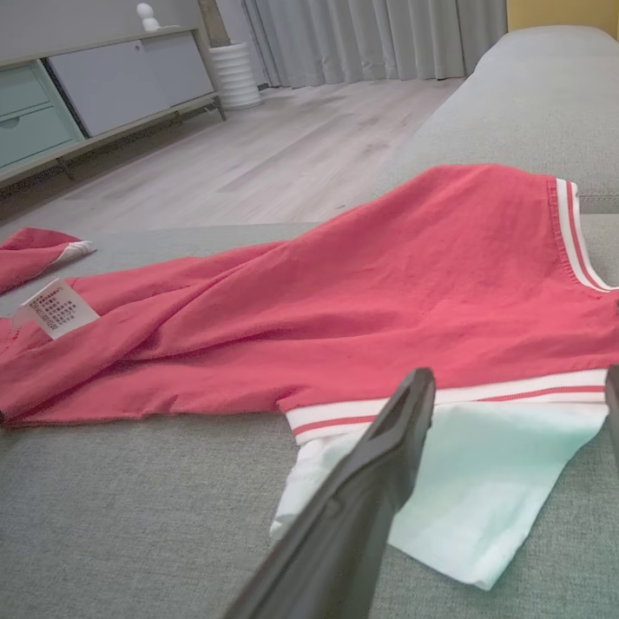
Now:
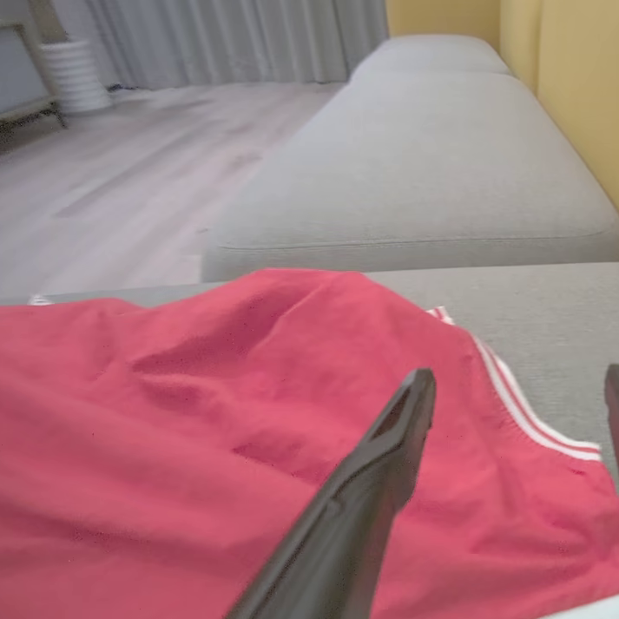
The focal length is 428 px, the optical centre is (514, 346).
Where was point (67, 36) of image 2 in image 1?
[229, 40]
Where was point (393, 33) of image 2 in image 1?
[512, 28]
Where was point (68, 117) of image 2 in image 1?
[226, 111]
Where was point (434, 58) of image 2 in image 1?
[555, 46]
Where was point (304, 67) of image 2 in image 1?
[425, 65]
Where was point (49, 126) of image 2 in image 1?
[212, 119]
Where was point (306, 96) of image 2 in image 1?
[427, 91]
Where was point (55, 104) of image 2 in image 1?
[216, 100]
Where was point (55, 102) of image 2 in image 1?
[217, 98]
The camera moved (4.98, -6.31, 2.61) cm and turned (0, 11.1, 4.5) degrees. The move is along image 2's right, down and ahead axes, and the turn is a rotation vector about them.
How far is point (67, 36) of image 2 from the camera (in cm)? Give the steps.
In image 1: (229, 40)
Lens distortion: too large to triangulate
Depth ~ 221.7 cm
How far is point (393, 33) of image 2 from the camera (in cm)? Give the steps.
In image 1: (512, 28)
Lens distortion: too large to triangulate
Depth ~ 225.8 cm
